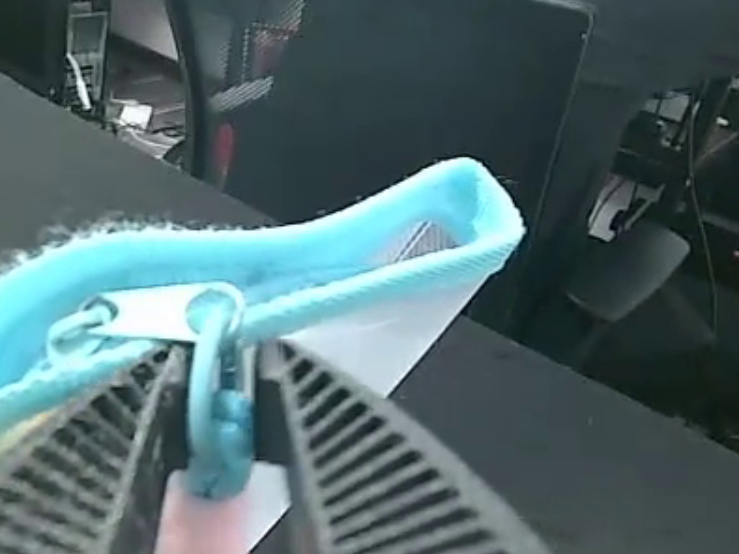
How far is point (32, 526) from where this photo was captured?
0.288 feet

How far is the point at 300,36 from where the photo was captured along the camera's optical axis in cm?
71.7

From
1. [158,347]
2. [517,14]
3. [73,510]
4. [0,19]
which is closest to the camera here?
[73,510]

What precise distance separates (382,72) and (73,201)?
0.959ft

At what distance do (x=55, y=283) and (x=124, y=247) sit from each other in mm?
13

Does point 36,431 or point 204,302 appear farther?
point 204,302

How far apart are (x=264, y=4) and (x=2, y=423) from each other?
0.65 metres

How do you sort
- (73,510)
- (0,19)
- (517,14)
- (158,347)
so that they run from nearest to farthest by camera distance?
(73,510), (158,347), (517,14), (0,19)

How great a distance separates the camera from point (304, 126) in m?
0.76

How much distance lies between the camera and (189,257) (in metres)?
0.15

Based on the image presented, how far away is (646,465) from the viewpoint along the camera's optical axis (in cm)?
43.7

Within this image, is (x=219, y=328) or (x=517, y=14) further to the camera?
(x=517, y=14)

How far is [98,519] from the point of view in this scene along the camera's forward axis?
0.09 m

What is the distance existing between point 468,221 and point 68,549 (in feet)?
0.47

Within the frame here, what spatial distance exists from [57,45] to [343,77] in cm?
140.9

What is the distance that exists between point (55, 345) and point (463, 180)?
0.11 metres

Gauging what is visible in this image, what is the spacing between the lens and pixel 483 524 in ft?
0.31

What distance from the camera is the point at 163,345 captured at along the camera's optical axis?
5.13 inches

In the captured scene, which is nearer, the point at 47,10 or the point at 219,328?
the point at 219,328

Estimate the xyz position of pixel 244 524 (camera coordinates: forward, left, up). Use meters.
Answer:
(0.144, 0.021, -0.041)

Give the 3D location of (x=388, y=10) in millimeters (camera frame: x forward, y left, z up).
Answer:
(657, -15, 209)

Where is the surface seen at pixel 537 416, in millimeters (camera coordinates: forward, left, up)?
(448, -84, -69)

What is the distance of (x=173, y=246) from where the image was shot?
0.15 m
